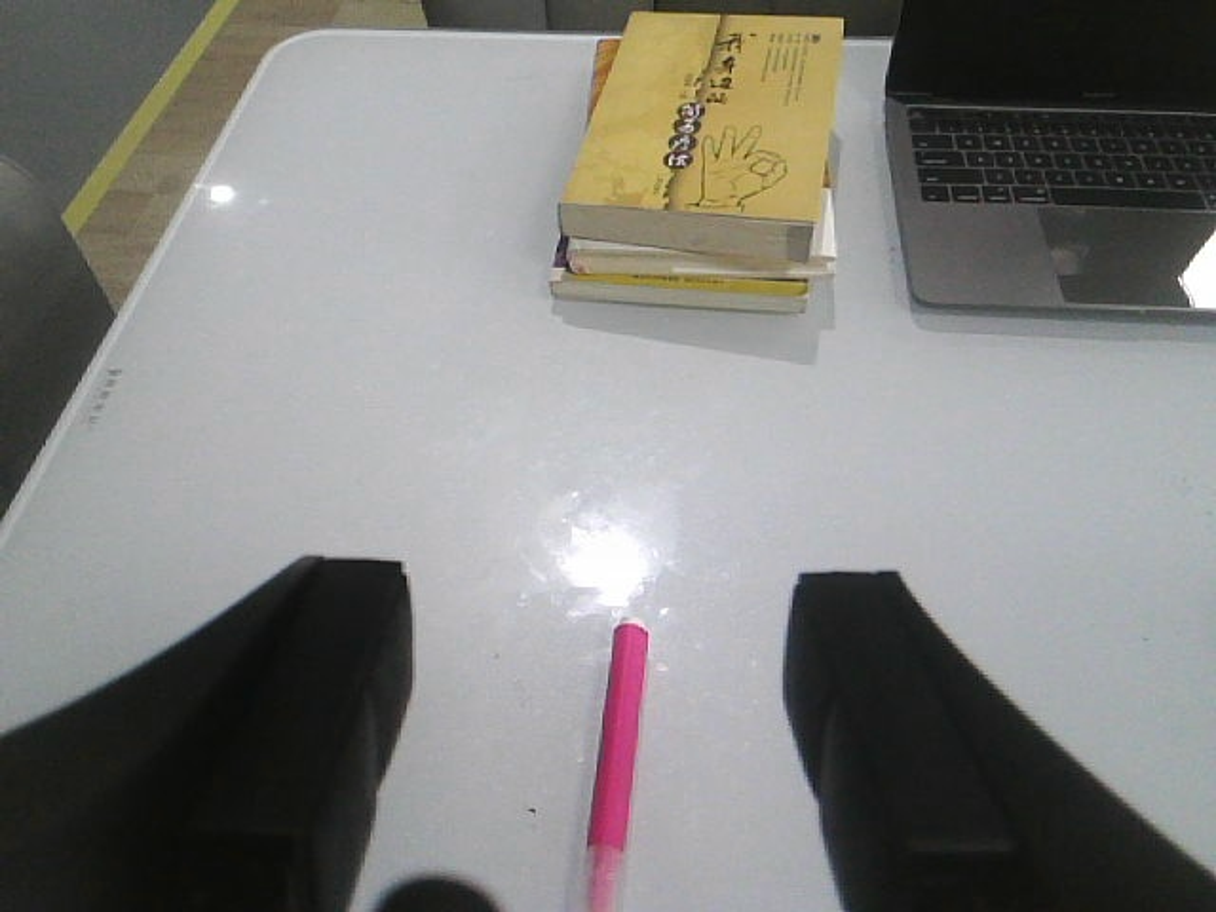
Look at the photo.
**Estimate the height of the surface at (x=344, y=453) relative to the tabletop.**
It's 0 mm up.

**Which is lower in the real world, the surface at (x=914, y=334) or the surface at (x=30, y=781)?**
The surface at (x=914, y=334) is lower.

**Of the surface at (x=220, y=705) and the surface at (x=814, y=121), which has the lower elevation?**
It's the surface at (x=814, y=121).

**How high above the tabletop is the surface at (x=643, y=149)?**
Its height is 63 mm.

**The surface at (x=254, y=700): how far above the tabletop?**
Its height is 315 mm.

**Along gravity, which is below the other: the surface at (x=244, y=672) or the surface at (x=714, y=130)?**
It's the surface at (x=714, y=130).

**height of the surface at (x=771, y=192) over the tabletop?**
It's 67 mm up.

